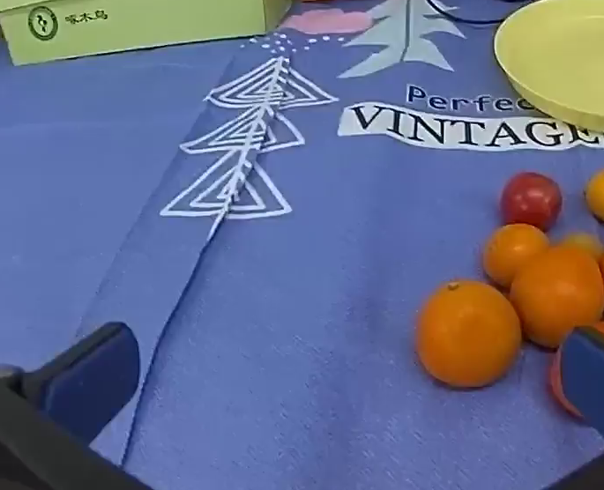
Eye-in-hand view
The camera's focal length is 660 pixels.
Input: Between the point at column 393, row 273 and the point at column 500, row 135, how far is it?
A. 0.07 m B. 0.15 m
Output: B.
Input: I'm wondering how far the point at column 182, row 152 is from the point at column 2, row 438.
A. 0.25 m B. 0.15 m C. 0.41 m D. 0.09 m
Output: C.
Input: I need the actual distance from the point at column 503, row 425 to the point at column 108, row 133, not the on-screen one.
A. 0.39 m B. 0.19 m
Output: A.
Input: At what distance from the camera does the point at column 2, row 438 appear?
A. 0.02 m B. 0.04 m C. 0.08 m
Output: C.
